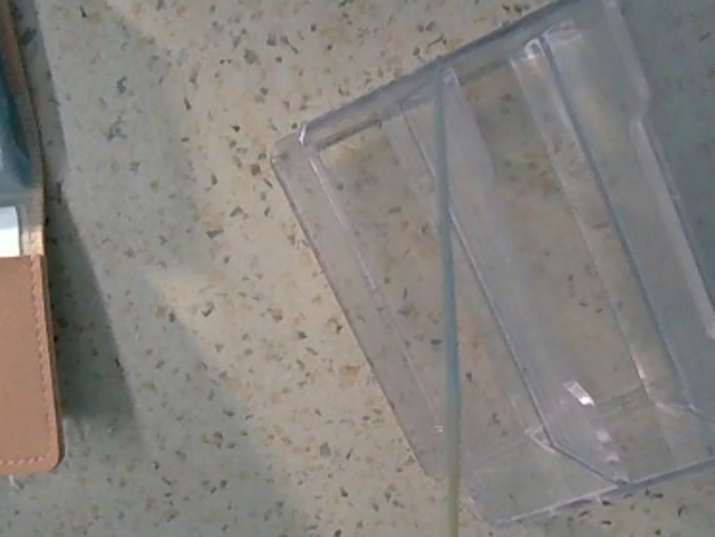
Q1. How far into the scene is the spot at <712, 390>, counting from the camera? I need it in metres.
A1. Approximately 0.205 m.

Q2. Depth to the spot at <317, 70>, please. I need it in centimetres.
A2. Close to 20.2 cm.

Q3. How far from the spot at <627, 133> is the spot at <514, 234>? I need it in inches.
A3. Roughly 1.6 in in a straight line.

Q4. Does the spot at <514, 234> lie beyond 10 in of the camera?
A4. no

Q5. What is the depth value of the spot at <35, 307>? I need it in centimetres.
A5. The depth is 20.9 cm.

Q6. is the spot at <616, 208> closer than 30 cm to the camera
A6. yes

